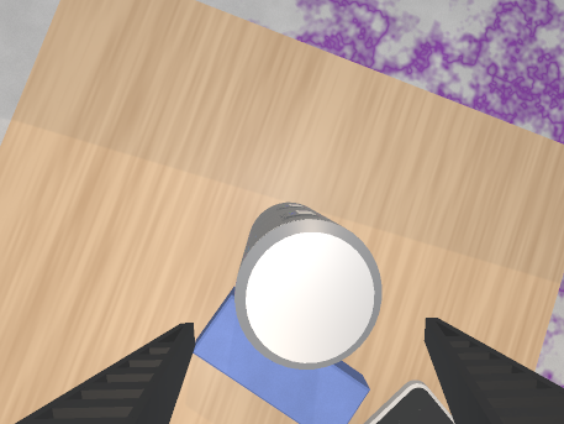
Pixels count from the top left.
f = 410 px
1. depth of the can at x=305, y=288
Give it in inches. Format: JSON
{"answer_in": 5.5}
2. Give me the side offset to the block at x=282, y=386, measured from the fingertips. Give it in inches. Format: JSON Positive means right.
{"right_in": -0.6}
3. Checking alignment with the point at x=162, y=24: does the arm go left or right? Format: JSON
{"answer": "left"}
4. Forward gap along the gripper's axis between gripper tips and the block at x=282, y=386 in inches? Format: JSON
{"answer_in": 4.0}
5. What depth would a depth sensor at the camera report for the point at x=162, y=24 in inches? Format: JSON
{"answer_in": 10.6}
